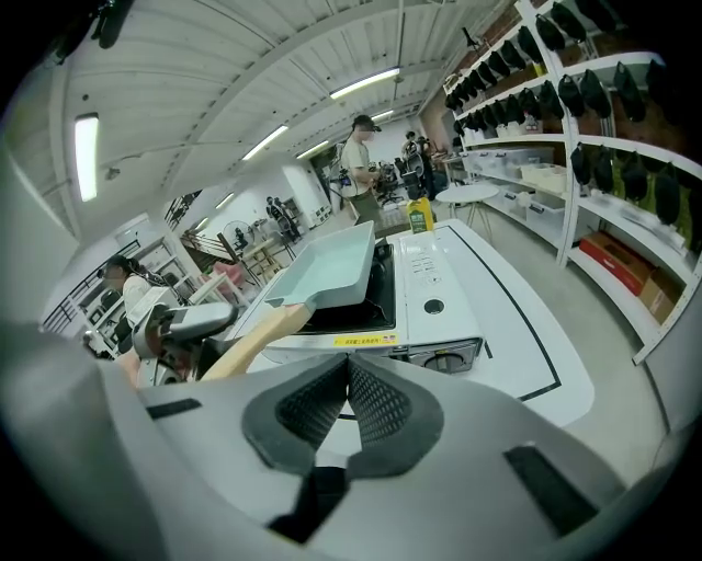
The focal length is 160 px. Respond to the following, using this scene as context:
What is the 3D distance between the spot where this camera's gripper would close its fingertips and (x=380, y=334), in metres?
0.089

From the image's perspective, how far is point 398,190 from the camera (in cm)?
462.7

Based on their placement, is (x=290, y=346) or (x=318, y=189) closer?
(x=290, y=346)

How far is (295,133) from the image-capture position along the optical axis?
3415 millimetres

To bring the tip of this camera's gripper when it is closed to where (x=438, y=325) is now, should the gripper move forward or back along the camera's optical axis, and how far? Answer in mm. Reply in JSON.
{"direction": "forward", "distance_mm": 54}

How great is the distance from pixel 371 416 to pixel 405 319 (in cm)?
12.7

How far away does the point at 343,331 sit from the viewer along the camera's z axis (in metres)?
0.210

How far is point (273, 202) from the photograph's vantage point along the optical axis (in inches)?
159.88

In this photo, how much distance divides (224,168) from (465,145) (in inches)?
213.83

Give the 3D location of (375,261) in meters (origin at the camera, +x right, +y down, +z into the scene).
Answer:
(0.049, -0.029, 0.325)

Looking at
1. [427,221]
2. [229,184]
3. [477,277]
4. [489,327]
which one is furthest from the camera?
[229,184]

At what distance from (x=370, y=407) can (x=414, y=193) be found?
382mm

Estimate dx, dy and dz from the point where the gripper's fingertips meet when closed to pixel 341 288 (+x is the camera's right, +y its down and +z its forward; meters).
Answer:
(-0.004, -0.038, 0.084)

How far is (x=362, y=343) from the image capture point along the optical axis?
184mm

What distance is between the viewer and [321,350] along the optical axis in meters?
0.204

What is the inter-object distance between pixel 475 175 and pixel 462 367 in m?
3.104

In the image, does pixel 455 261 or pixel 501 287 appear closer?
pixel 501 287

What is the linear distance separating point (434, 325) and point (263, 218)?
5.446 m

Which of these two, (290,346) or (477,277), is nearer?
(290,346)

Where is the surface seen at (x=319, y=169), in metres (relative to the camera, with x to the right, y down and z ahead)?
(-0.980, -3.365, 4.654)

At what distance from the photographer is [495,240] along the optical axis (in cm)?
147.0

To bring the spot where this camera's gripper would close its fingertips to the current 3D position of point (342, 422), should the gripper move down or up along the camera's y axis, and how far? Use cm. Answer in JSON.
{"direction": "down", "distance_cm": 14.9}

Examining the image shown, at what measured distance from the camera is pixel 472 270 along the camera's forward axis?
310mm

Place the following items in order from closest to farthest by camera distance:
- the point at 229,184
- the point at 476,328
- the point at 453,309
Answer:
1. the point at 476,328
2. the point at 453,309
3. the point at 229,184

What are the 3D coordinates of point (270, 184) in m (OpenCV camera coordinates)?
(-2.371, -2.694, 4.245)

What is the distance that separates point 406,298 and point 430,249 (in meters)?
0.126

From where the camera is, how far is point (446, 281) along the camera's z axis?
0.671 feet
